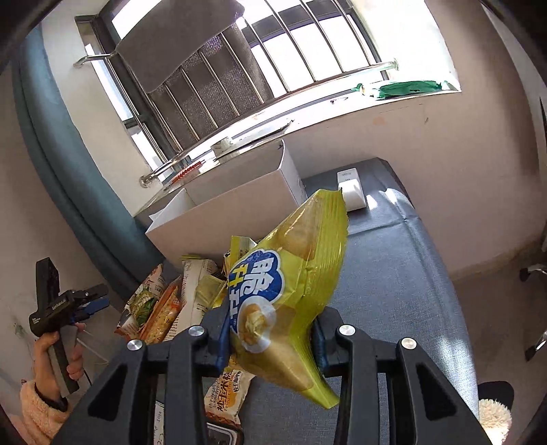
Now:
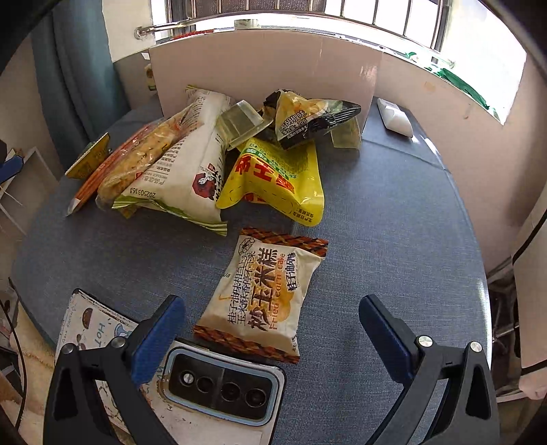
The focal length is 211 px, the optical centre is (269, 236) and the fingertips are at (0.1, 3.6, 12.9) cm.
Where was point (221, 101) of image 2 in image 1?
[199, 270]
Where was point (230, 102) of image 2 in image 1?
[208, 267]
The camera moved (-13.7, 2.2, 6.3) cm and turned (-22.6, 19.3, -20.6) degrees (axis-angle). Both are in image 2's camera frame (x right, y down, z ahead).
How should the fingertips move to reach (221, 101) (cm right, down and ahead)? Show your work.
In image 1: (199, 270)
Lens distortion: significant, but it mostly cancels in the depth
With the camera's turn undone = (199, 270) rotated by (22.6, -19.3, 20.6) degrees = (108, 135)
Parallax in x = 108 − 221 = -113 px
Pixels from centre = 108 − 269 = -161 px
Depth = (focal length × move right − pixels from centre × move ahead) ÷ parallax = (211 × (-13.7) − (-161) × 6.3) ÷ (-113) = (-2890.7 − (-1014.3)) ÷ (-113) = -1876.4 ÷ (-113) = 16.6 cm
Right of the camera ≈ -4.6 cm
Down from the camera ≈ -12.8 cm
Offset = (right, down, depth) − fingertips = (-4.6, -12.8, 16.6) − (0.1, 3.6, 12.9) = (-4.7, -16.4, 3.7) cm
Would the fingertips close on that exact spot? no
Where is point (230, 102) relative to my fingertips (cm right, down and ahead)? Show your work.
In image 1: (208, 267)
Lens distortion: significant, but it mostly cancels in the depth
With the camera's turn undone = (208, 267) rotated by (22.6, -19.3, 20.6) degrees = (122, 137)
Parallax in x = 122 − 230 = -108 px
Pixels from centre = 122 − 269 = -147 px
Depth = (focal length × move right − pixels from centre × move ahead) ÷ parallax = (211 × (-13.7) − (-147) × 6.3) ÷ (-108) = (-2890.7 − (-926.1)) ÷ (-108) = -1964.6 ÷ (-108) = 18.2 cm
Right of the camera ≈ -3.9 cm
Down from the camera ≈ -13.8 cm
Offset = (right, down, depth) − fingertips = (-3.9, -13.8, 18.2) − (0.1, 3.6, 12.9) = (-4.0, -17.4, 5.3) cm
Would the fingertips close on that exact spot? no
